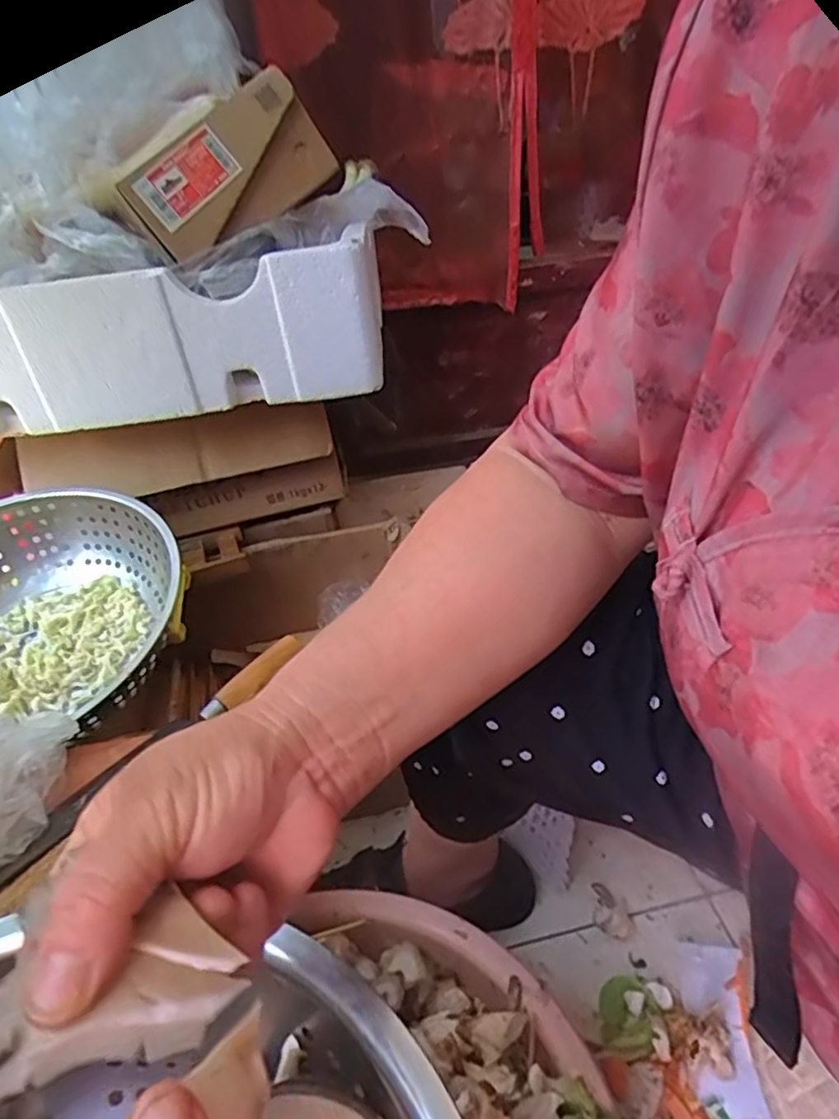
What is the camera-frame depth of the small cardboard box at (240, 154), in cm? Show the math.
Opposite edges: (131, 224), (309, 116)
Actual size across the view ≈ 22.0 cm
Apparent size = sqrt((309 - 131)^2 + (224 - 116)^2) = 208 px
Focal length ≈ 650 px
Depth = focal length * actual size / apparent size = 650 * 22.0 / 208 = 68.8 cm
